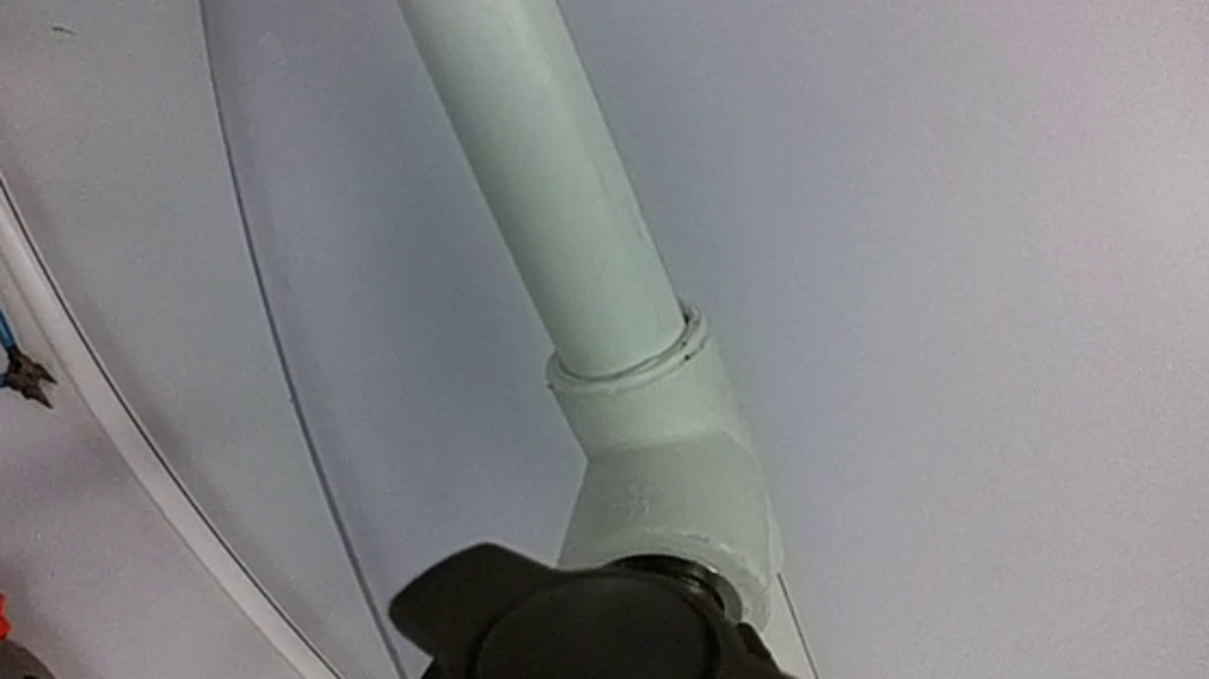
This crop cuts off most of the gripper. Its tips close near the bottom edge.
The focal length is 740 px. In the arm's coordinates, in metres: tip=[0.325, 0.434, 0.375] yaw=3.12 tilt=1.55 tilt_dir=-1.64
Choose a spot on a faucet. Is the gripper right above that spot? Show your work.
Faucet: pixel (582, 671)
Going straight down, the gripper lands: left of the image
Gap right in the image ≈ -0.025 m (as if seen from straight overhead; perspective puts the point's pixel right of the landing spot)
Gap up in the image ≈ -0.017 m
Image right, in the arm's axes = (cos(yaw), sin(yaw)) = (cos(3.12), sin(3.12)) = (-1.000, 0.022)
Image up, in the arm's axes = (-sin(yaw), cos(yaw)) = (-0.022, -1.000)
Move = gap right × image right + gap up × image up = -0.025 × (-1.000, 0.022) + (-0.017) × (-0.022, -1.000) = (0.025, 0.016) m
New position = tip + move = (0.325, 0.434) + (0.025, 0.016) = (0.350, 0.450) m
Length of the move = √(0.025² + 0.016²) = 0.030 m
Lined up (within 0.02 m)? 0.030 ≥ 0.02, so no
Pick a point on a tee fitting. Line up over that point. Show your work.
Tee fitting: pixel (671, 487)
Going straight down, the gripper lands: left of the image
Gap right in the image ≈ 0.004 m
Gap up in the image ≈ 0.034 m
Image right, in the arm's axes = (cos(yaw), sin(yaw)) = (cos(3.12), sin(3.12)) = (-1.000, 0.022)
Image up, in the arm's axes = (-sin(yaw), cos(yaw)) = (-0.022, -1.000)
Move = gap right × image right + gap up × image up = 0.004 × (-1.000, 0.022) + 0.034 × (-0.022, -1.000) = (-0.005, -0.034) m
New position = tip + move = (0.325, 0.434) + (-0.005, -0.034) = (0.320, 0.400) m
Length of the move = √((-0.005)² + (-0.034)²) = 0.034 m
Already lined up (within 0.02 m)? 0.034 ≥ 0.02, so no
